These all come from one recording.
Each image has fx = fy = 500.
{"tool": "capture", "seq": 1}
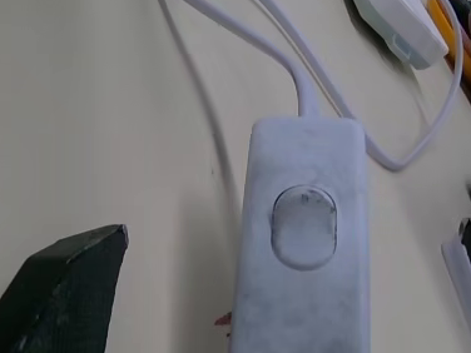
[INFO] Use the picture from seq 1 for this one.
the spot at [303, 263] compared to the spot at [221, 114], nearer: The spot at [303, 263].
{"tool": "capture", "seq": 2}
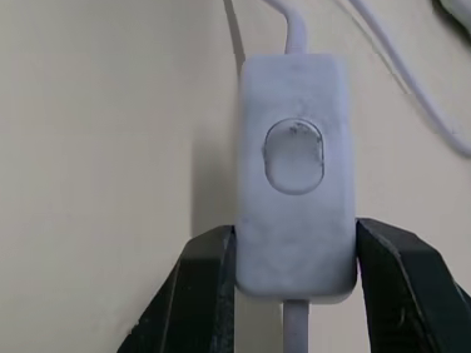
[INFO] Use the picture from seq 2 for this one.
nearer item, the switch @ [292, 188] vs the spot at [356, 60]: The switch @ [292, 188].
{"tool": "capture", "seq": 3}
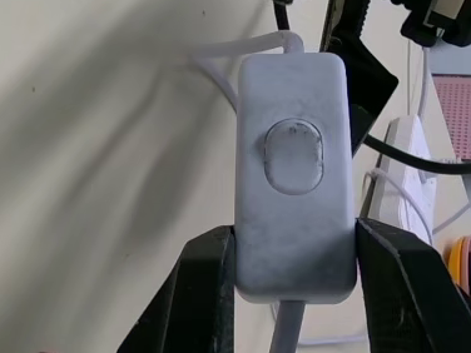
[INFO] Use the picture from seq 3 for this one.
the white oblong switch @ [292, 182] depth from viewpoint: 9.6 cm.
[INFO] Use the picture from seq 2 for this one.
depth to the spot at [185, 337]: 6.5 cm.
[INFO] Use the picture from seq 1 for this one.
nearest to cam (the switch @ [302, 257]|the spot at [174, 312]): The switch @ [302, 257].
